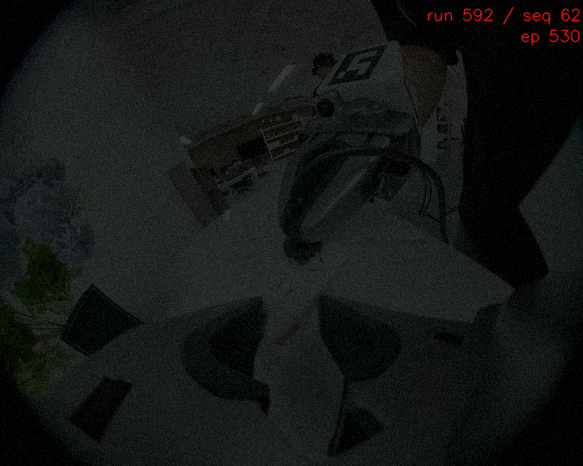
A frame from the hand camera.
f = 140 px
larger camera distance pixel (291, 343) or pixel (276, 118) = pixel (276, 118)
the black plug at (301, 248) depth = 11.6 centimeters
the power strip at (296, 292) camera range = 11.6 centimeters
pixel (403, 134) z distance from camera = 7.2 centimeters
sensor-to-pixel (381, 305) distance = 10.8 centimeters
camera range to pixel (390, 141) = 8.1 centimeters
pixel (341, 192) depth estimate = 9.0 centimeters
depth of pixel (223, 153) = 428.7 centimeters
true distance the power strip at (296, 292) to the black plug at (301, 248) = 4.0 centimeters
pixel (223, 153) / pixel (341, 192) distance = 566.5 centimeters
